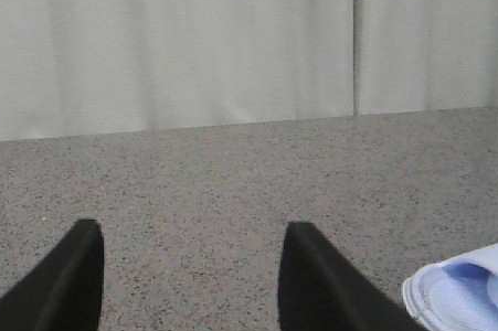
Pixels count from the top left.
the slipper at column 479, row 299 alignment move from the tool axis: 6.6 inches right; 5.8 inches down
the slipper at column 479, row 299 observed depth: 12.5 inches
